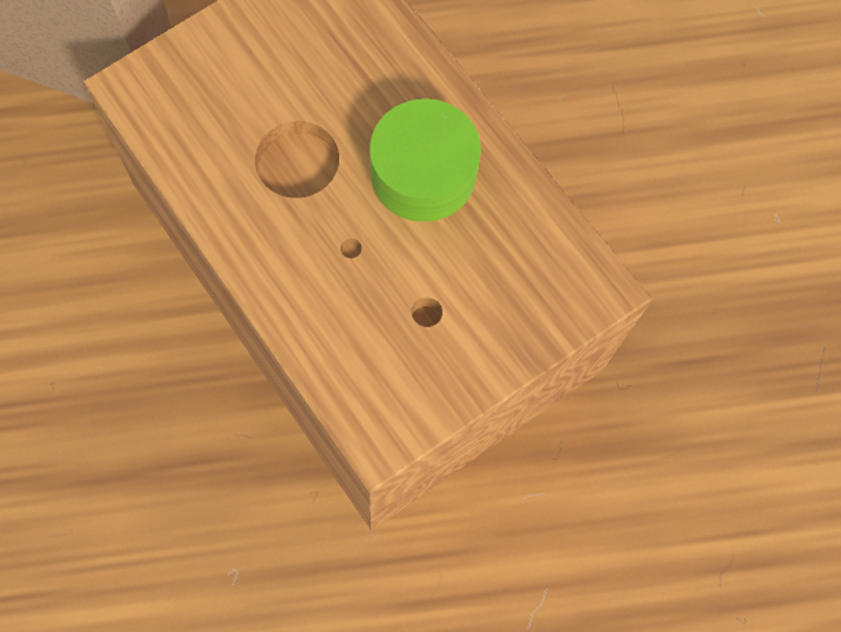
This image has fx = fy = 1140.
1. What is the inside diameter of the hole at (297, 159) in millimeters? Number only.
21
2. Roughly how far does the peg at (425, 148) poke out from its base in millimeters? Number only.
14
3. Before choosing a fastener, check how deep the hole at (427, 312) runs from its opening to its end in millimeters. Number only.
7
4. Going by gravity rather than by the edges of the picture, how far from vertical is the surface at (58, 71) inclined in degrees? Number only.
0
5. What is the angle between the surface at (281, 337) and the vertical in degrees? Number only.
90
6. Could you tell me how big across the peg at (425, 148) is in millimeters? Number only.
26
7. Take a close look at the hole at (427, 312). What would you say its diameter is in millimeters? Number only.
7
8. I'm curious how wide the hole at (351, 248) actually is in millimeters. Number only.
5
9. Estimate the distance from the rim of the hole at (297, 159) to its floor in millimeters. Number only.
7
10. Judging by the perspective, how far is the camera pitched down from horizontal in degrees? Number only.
72
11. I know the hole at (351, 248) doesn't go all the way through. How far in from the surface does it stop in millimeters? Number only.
3
